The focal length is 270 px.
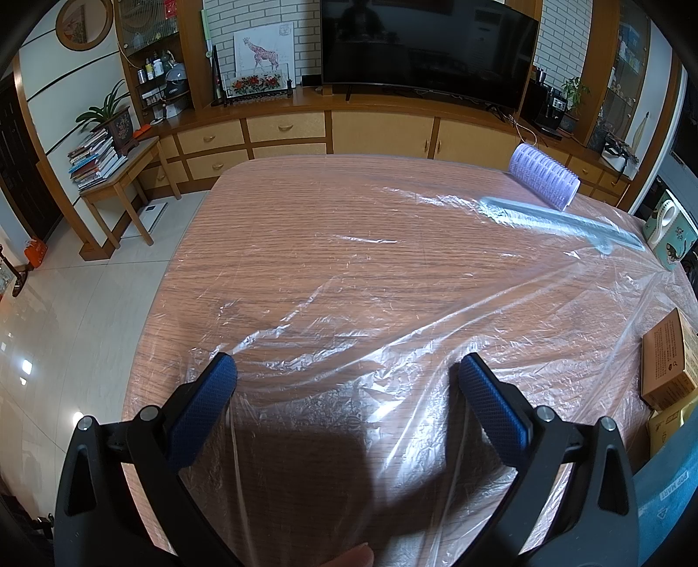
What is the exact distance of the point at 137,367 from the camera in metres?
0.110

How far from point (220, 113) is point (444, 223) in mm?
1612

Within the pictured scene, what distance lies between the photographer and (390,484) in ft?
0.282

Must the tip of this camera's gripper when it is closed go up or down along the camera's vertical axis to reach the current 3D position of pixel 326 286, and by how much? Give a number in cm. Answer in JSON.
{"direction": "up", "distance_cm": 3.4}

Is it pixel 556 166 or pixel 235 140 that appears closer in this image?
pixel 556 166

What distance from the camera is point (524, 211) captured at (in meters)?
0.186

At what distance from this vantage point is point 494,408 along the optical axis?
76 mm

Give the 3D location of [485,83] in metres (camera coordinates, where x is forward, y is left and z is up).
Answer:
(1.080, -0.814, 1.180)

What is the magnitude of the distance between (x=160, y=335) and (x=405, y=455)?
138mm

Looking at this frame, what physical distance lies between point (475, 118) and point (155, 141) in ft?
6.038

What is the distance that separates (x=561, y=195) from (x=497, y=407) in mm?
214

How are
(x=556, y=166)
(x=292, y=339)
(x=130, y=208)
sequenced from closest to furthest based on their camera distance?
(x=292, y=339) → (x=556, y=166) → (x=130, y=208)

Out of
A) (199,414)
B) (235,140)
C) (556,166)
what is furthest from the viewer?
(235,140)

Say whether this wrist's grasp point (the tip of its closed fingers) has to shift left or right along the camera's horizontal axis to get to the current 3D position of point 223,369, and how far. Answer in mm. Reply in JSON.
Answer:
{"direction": "left", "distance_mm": 50}

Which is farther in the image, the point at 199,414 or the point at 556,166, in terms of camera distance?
the point at 556,166

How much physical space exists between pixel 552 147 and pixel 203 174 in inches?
88.88

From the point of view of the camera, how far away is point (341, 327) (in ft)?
0.418

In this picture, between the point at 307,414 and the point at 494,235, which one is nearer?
the point at 307,414

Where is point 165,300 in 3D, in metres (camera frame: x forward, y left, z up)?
(0.135, 0.109, -0.009)

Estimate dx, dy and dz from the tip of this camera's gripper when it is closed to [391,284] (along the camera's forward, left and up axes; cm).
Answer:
(1.2, -2.4, 3.5)

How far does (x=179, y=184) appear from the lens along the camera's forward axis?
1.457m

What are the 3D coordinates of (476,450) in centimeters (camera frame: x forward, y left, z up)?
(9.2, -5.7, -7.3)

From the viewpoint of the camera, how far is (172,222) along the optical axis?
52.14 inches

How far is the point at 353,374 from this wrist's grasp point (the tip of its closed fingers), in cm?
1.7

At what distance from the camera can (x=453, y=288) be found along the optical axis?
0.461 ft

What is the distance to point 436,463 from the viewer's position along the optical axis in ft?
0.295

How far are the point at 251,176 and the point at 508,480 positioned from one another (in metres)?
0.271
